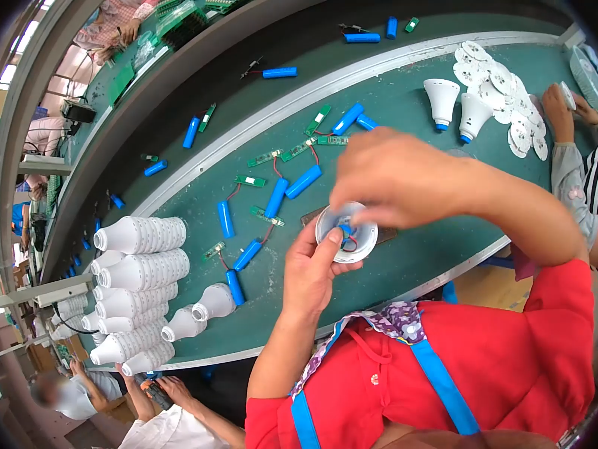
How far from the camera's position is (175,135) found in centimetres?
44.6

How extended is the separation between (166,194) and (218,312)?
277mm

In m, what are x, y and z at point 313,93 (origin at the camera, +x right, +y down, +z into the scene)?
(0.027, -0.234, 0.362)

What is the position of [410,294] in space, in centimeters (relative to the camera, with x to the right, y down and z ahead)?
(18.9, 11.7, 34.5)

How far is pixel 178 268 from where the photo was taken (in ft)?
1.31

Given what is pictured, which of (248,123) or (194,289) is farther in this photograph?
(194,289)

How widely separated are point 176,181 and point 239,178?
0.16 meters

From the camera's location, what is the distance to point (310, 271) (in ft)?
0.74

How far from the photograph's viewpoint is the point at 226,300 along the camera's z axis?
38.6 cm

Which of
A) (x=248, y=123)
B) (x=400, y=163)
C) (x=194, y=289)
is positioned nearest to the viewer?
(x=400, y=163)

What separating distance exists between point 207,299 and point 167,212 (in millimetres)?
218

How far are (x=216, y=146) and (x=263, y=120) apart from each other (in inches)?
4.10

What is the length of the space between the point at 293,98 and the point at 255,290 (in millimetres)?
357

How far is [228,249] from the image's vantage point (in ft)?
1.35

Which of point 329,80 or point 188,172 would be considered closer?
point 329,80

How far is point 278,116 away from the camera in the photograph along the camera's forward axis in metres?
0.38

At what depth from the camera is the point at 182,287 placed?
44.6cm

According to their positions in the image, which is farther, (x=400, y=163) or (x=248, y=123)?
(x=248, y=123)

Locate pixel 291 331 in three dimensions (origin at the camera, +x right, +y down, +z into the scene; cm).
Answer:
(-0.8, 12.3, 24.4)

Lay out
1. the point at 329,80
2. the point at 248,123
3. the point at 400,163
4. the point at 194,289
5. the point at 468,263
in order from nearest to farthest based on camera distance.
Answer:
the point at 400,163
the point at 468,263
the point at 329,80
the point at 248,123
the point at 194,289

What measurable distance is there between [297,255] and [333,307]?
0.18m

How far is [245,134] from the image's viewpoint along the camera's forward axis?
393 millimetres

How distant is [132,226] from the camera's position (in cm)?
29.6
